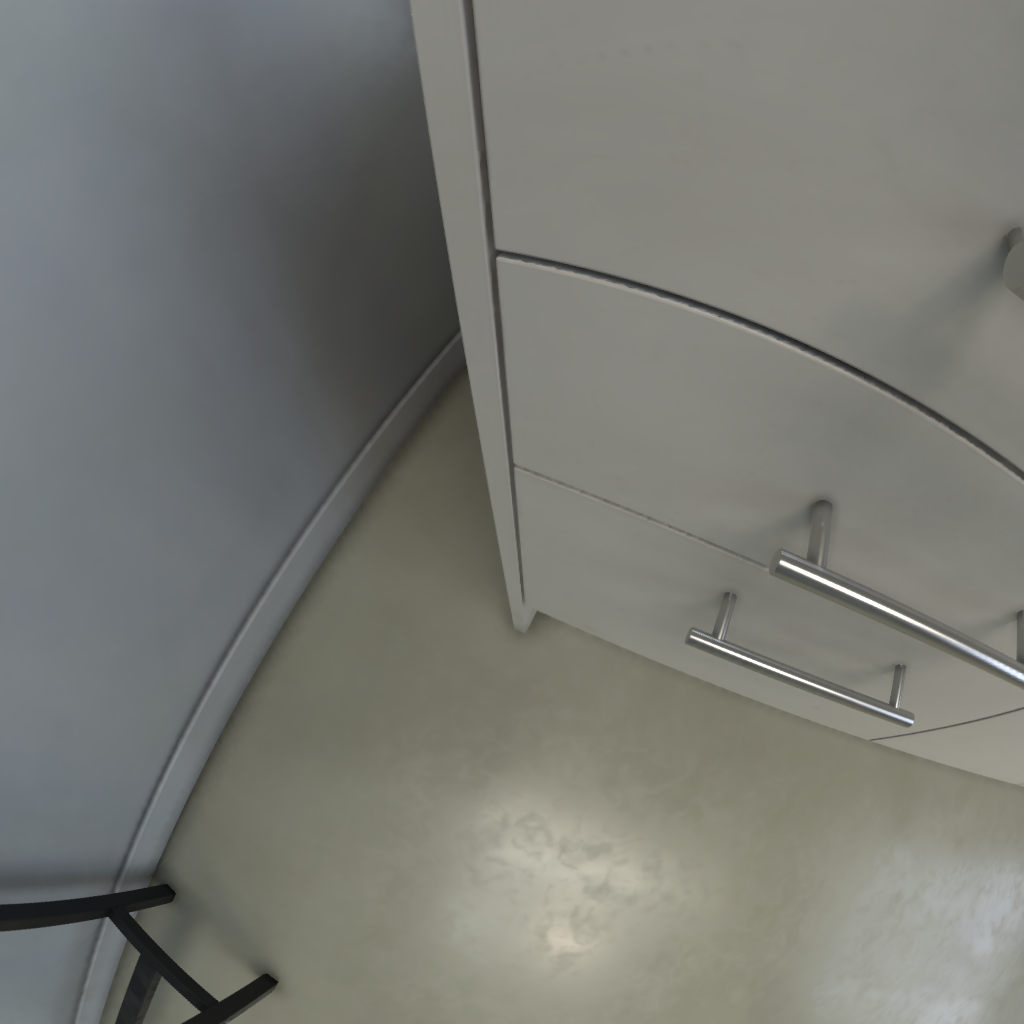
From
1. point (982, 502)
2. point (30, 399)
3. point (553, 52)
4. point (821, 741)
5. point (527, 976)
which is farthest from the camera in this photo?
point (821, 741)

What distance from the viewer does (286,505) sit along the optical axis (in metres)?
0.62

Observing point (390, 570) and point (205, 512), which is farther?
point (390, 570)

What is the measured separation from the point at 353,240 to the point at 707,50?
0.58 metres

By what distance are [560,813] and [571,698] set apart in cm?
16.9

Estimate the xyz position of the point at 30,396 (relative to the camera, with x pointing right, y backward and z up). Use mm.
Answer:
(-404, -224, 97)

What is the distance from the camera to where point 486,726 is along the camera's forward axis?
1.970ft

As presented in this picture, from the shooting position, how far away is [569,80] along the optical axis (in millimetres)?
87

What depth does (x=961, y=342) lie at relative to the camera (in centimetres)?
8.6

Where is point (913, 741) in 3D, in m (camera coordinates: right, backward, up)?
(0.474, -0.347, -0.271)

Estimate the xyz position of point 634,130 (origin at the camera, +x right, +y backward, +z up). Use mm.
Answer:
(34, -94, 106)

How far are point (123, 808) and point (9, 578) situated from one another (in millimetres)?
425

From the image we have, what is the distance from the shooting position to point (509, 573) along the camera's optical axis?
1.504ft

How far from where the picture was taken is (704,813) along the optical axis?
515mm

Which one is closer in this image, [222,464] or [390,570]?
[222,464]

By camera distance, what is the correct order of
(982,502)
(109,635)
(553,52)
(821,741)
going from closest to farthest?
(553,52), (982,502), (109,635), (821,741)

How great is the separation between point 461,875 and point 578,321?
668 mm

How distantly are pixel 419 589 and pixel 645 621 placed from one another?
0.41m

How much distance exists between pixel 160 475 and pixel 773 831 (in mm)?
922

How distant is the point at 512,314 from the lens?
0.18 meters

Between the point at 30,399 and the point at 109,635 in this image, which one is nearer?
the point at 30,399

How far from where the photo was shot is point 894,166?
0.207 ft

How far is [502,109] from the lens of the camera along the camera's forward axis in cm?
10.2
